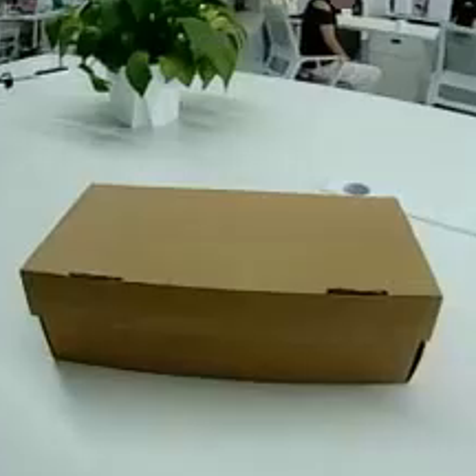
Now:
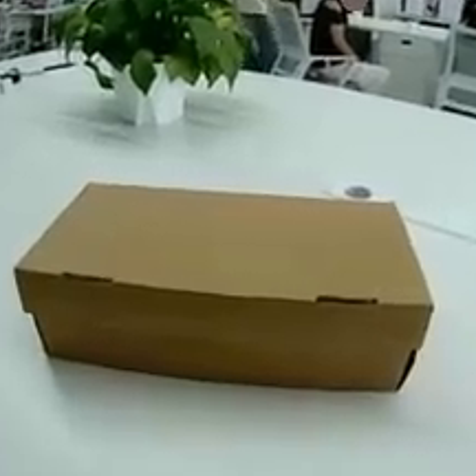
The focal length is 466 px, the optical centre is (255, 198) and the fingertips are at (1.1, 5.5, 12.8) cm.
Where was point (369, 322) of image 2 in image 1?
[378, 313]
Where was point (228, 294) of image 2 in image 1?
[236, 289]
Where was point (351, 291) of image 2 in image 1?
[361, 284]
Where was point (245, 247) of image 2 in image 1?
[252, 243]
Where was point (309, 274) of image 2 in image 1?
[317, 268]
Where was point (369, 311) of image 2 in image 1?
[379, 303]
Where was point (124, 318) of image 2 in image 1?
[131, 317]
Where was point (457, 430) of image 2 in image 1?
[462, 422]
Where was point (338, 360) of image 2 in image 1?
[346, 353]
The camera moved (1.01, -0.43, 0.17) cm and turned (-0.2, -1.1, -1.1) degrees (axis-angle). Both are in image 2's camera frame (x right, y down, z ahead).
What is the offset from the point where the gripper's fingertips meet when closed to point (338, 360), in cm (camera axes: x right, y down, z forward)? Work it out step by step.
Same point in image 1: (346, 353)
Lens distortion: noticeable, but triangulation still works here
Without the rotation = (346, 353) rotated by (0.2, 1.1, 1.1) degrees = (352, 354)
Parallax in x = 352 - 338 = 14 px
Pixels from centre = 352 - 255 = 97 px
Depth = (focal length * move right - pixels from centre * move ahead) / parallax = (466 * 1.01 - 97 * 0.17) / 14 = (470.66 - 16.49) / 14 = 454.17 / 14 = 32.4 cm
Right of the camera ~ 6.1 cm
Down from the camera ~ 11.9 cm
Offset = (right, down, depth) - fingertips = (6.1, 11.9, 32.4) - (1.1, 5.5, 12.8) = (5.0, 6.4, 19.6) cm
Between the fingers? no
